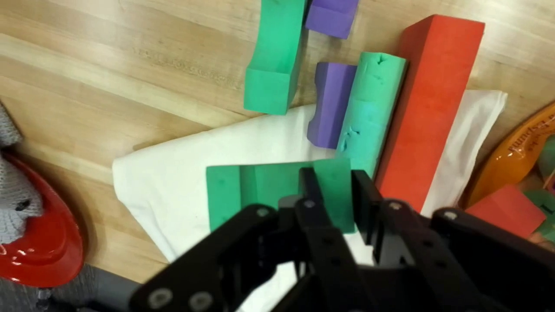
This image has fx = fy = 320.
How far is the cloth at [173, 186] located from point [356, 114]? (Unit: centimeters) Leave out the unit. 22.5
I'd like to know the distance between point [127, 186] and point [90, 154]. (Unit: centimeters) Leave out the unit. 7.8
Answer this for the image: the cloth at [173, 186] closer to the camera than point [96, 289]? yep
Is point [328, 127] or is point [90, 154] the farther one from the camera? point [90, 154]
Is it the case that point [356, 114] lies farther from the camera than point [83, 185]? nope
How far is point [127, 186] from me, looking through this camera? (Unit: centimeters) Leave out the unit. 37.6
